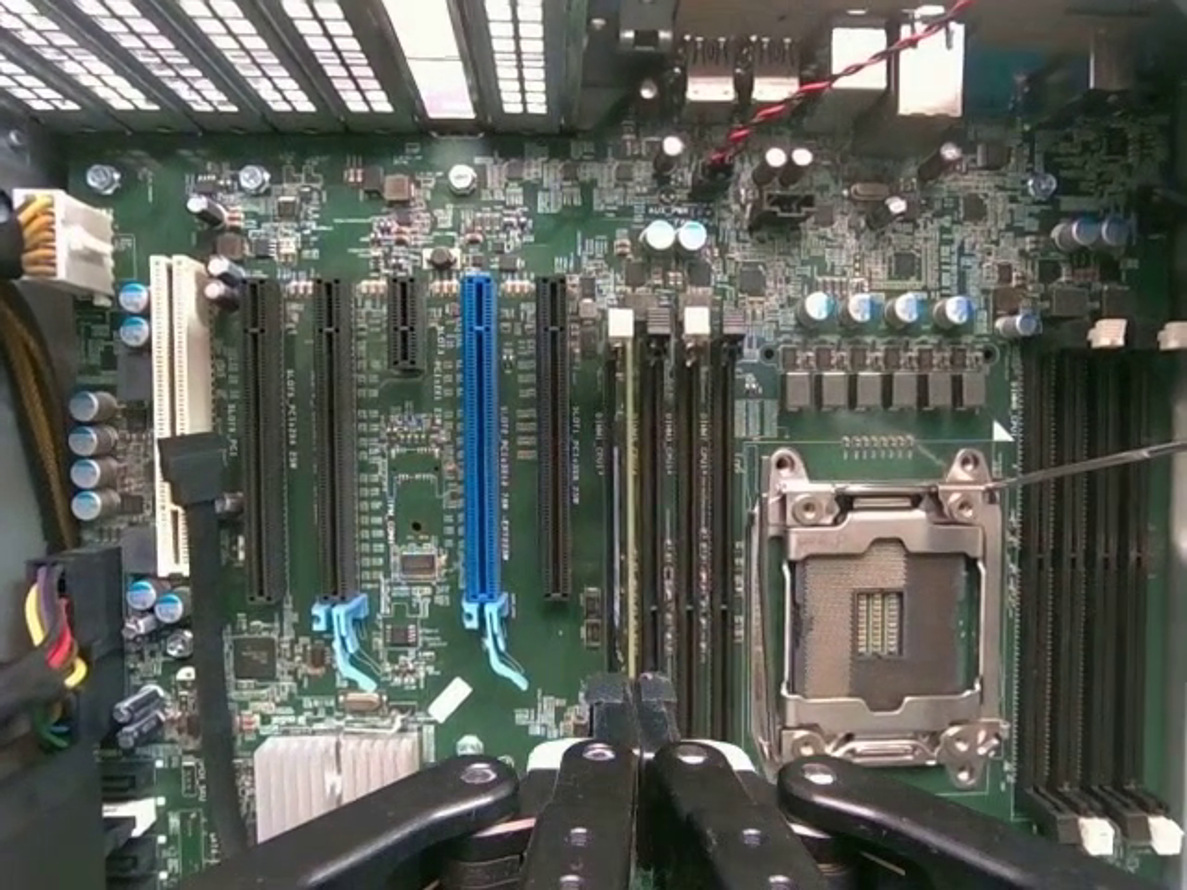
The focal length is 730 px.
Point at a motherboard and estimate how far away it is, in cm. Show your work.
Pixel: (570, 408)
Edge pixels: (74, 507), (1164, 487)
Size in pixels = √((1164 − 74)² + (507 − 487)²) = 1090 px
Actual size ≈ 31.8 cm
Distance from the camera = focal length × actual size / size in pixels = 730 × 31.8 / 1090 = 21.3 cm
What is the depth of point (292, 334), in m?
0.207
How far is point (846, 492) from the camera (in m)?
0.212
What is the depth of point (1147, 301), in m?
0.218
